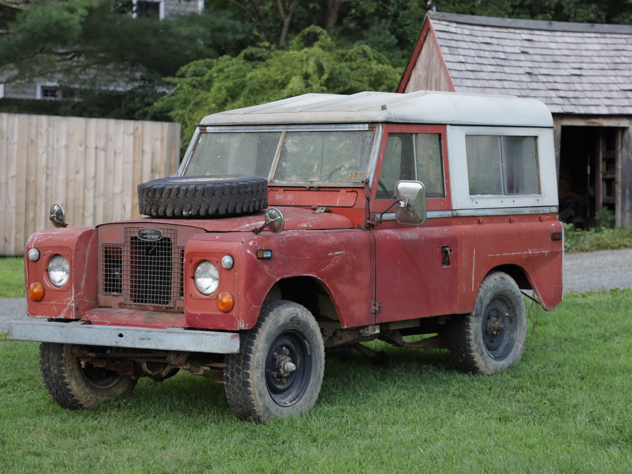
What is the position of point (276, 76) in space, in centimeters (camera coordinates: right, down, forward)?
(-73, -296, 1559)

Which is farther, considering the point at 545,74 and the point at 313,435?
the point at 545,74

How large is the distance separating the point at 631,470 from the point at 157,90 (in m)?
17.3

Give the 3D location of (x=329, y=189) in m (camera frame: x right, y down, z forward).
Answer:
(0.10, -0.35, 6.16)

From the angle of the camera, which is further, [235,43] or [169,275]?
[235,43]

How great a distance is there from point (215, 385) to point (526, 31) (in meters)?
12.1

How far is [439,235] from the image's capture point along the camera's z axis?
255 inches

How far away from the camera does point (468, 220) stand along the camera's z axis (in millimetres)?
6826

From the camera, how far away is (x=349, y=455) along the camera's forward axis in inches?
189

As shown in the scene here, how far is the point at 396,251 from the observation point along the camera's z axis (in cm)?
613

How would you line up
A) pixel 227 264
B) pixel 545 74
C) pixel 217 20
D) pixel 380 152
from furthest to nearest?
pixel 217 20 → pixel 545 74 → pixel 380 152 → pixel 227 264

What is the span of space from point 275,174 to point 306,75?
973cm

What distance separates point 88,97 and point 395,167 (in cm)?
1482

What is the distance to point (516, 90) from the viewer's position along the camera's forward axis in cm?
1492

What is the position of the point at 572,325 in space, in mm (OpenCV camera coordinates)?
(2612, 896, 8628)

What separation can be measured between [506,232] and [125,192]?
805 cm

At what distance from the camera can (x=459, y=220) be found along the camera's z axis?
22.1 feet

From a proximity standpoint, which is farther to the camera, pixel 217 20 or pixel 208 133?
pixel 217 20

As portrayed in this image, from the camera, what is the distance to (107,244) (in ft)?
18.8

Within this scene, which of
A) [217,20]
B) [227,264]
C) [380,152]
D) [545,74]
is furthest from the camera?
[217,20]

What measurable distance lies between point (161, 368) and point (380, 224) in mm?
1838

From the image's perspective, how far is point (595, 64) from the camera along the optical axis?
16084 mm

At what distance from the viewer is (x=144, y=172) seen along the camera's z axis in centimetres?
1367
